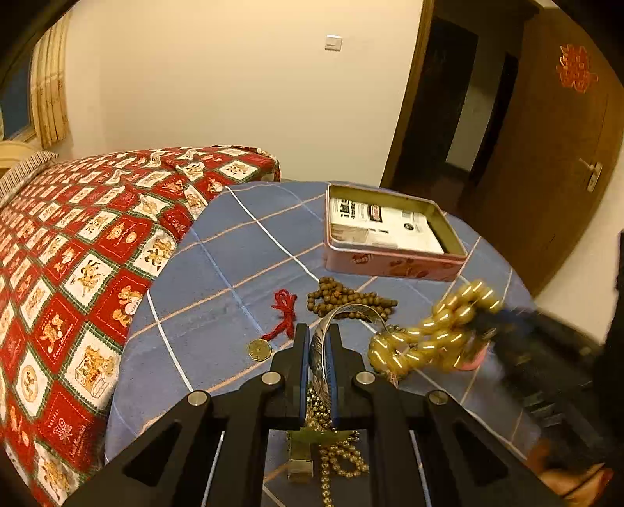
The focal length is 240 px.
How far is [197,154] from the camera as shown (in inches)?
19.76

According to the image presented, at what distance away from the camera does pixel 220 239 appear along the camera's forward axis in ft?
1.00

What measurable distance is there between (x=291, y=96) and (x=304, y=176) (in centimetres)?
53.8

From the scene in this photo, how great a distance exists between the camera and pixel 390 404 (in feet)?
0.22

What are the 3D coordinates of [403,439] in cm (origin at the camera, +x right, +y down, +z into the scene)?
(2.4, 4.7, 5.0)

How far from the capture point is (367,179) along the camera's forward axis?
145.3cm

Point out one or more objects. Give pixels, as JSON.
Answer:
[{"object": "silver bangle", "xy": [343, 312]}]

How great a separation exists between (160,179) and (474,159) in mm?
3478

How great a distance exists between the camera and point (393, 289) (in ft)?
0.95

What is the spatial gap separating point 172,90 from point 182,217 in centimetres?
153.2

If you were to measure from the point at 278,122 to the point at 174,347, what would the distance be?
1426 millimetres

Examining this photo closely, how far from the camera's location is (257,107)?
3.867 feet

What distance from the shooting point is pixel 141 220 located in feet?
1.02

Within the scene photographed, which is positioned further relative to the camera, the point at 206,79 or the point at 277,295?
the point at 206,79

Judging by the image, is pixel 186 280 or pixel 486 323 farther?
pixel 186 280

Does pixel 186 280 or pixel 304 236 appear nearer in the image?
pixel 186 280

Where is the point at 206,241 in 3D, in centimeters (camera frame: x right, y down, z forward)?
(-14.4, -3.7, 29.7)

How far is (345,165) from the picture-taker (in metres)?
1.40
